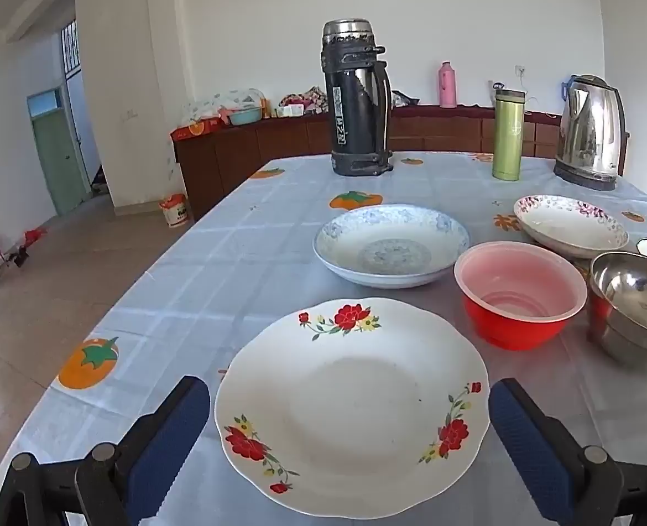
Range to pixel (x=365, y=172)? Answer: About 675 millimeters
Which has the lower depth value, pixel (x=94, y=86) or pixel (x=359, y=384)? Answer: Pixel (x=359, y=384)
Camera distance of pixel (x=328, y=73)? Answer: About 605 millimeters
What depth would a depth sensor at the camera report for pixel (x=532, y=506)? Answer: About 130 millimeters
